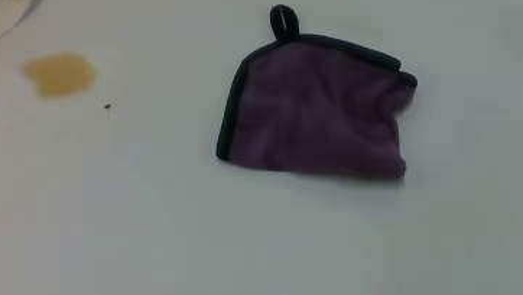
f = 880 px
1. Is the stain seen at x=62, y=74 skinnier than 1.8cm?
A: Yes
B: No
B: No
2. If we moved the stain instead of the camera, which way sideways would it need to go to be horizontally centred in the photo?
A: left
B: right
B: right
